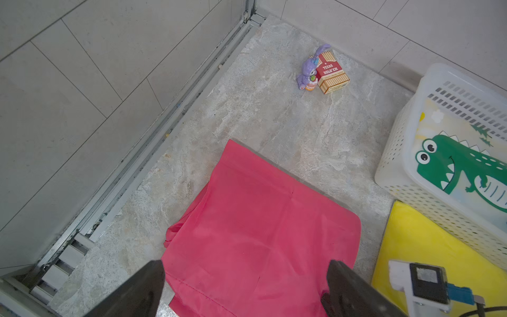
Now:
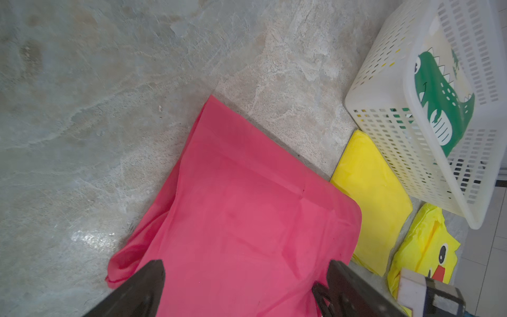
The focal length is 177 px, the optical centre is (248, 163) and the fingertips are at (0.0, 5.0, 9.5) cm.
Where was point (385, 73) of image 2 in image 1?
[395, 160]
